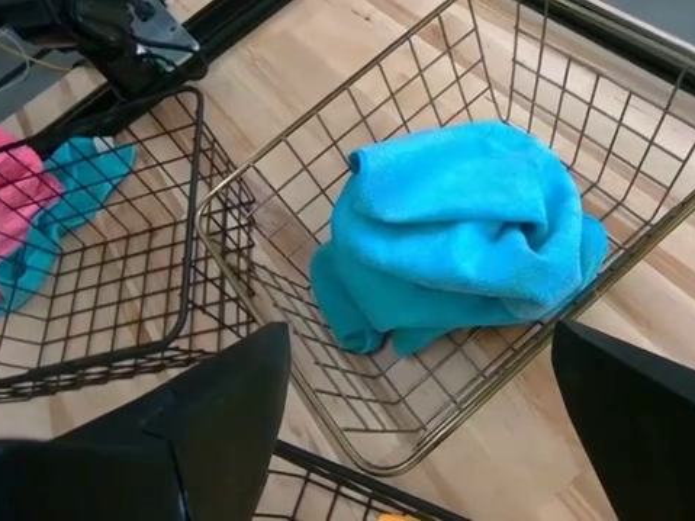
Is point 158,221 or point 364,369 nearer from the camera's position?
point 364,369

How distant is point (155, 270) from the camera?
48.3cm

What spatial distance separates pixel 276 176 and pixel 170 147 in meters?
0.158

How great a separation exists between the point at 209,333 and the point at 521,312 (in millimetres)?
277

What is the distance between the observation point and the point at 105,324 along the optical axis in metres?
0.477

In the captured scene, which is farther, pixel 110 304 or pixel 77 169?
pixel 77 169

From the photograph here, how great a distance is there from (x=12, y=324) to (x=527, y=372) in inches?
20.36

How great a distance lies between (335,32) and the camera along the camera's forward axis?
55.5cm

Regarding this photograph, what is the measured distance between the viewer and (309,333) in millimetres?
404

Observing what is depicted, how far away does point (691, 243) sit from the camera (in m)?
0.326

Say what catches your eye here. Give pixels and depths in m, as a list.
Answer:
- turquoise towel [462,232]: 0.292 m

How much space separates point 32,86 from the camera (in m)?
0.718

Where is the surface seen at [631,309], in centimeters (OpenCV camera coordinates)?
(20.4, 3.5, 32.1)

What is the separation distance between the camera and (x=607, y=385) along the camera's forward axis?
81 millimetres

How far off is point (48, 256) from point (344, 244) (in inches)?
15.32

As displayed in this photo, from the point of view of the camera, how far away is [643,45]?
1.273 ft

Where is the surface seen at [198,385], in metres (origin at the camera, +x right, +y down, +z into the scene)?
(-0.023, 0.019, 0.074)

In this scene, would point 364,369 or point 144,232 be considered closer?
point 364,369
